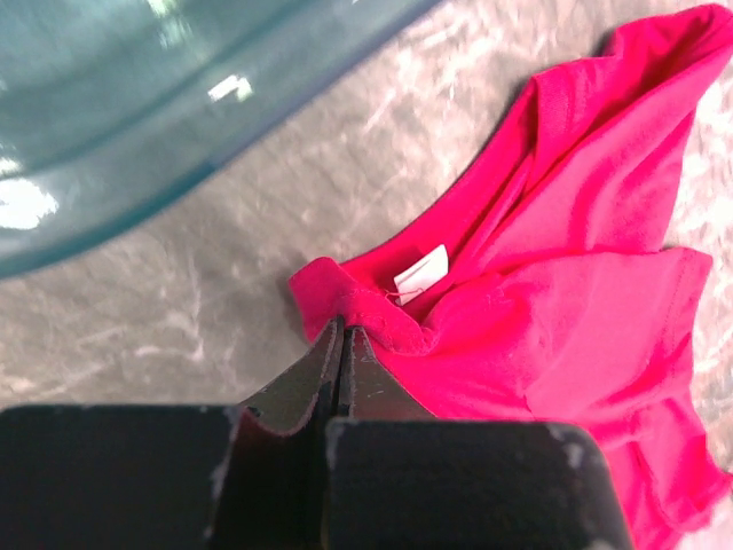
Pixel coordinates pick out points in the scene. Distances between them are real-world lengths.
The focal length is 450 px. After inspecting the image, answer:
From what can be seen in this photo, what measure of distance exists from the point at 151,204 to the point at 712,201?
1.154 ft

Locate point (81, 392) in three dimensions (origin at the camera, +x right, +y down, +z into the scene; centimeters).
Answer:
(-10.2, 4.1, 16.1)

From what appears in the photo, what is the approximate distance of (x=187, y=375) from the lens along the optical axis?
176mm

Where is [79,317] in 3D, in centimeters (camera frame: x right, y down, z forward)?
(-9.7, 1.4, 15.2)

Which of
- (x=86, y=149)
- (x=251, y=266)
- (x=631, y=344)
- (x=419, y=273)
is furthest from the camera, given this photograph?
(x=631, y=344)

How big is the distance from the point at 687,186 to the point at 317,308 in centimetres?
26.4

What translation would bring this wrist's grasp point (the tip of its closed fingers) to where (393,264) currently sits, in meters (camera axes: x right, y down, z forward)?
(0.018, -0.024, 0.048)

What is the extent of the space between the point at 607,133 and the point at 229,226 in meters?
0.181

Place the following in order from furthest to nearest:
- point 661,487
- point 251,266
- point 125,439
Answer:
point 661,487 > point 251,266 > point 125,439

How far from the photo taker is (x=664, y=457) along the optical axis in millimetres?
366

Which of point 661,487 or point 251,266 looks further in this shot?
point 661,487

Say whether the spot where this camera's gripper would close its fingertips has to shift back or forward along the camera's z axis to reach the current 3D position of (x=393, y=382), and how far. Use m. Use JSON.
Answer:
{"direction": "back", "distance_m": 0.056}

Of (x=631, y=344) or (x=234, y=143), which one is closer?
(x=234, y=143)

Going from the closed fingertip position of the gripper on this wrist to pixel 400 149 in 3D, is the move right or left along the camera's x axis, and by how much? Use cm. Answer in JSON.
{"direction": "right", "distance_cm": 2.0}

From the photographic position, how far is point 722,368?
1.354ft

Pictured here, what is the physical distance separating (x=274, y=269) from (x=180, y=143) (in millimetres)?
57

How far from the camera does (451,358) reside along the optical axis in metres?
0.215

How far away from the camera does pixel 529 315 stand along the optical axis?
223mm

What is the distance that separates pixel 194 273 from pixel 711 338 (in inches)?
16.73

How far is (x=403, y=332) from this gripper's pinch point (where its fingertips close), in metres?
0.045

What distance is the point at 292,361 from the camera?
197 millimetres

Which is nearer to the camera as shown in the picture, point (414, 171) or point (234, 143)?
point (234, 143)

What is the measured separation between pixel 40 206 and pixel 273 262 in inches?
3.03

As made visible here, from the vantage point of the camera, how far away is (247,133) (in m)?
0.156

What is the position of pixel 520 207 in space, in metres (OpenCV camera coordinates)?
(0.074, -0.033, 0.212)

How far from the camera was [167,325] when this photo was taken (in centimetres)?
16.6

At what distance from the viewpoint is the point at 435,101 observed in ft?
0.605
